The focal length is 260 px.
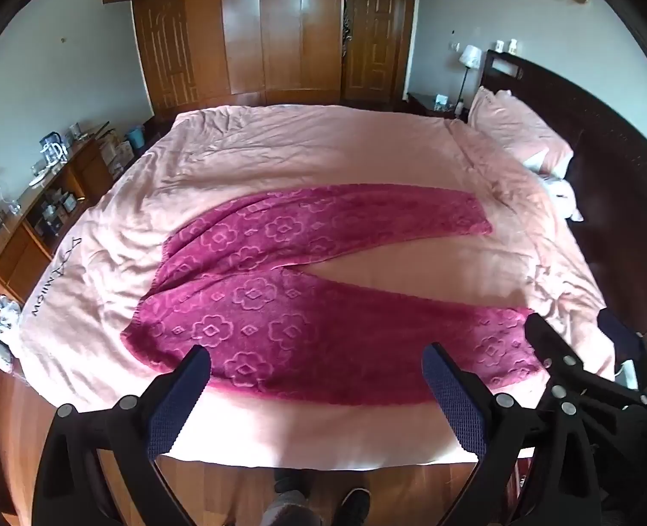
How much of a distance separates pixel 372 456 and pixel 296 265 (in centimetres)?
45.3

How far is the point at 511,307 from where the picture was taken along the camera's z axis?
57.3cm

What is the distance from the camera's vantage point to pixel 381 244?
0.667 m

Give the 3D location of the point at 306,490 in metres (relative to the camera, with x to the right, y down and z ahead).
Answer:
(-0.058, 0.878, 0.743)

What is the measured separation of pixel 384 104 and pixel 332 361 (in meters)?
3.926

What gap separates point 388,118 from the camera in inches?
56.23

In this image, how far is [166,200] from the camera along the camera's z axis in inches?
29.76

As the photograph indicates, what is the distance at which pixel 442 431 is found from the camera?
414 millimetres

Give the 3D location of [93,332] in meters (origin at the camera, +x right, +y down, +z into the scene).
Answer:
(-0.622, 0.181, 0.495)

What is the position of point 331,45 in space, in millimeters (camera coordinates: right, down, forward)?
(98, -2301, 2095)

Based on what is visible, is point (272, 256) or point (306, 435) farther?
point (272, 256)

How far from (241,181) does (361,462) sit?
868 mm

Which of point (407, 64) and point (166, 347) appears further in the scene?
point (407, 64)

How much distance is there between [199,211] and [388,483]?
1233mm

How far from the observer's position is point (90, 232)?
0.679 meters

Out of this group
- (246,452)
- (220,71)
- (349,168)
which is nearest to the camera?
(246,452)

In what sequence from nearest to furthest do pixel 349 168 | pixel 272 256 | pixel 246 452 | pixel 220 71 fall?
pixel 246 452
pixel 272 256
pixel 349 168
pixel 220 71

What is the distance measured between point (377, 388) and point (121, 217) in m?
0.922

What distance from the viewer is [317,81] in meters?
2.462

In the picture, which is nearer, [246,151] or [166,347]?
[166,347]

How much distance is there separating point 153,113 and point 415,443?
4.855 m

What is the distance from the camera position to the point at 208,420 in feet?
1.397

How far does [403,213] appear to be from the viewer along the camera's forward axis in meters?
0.714
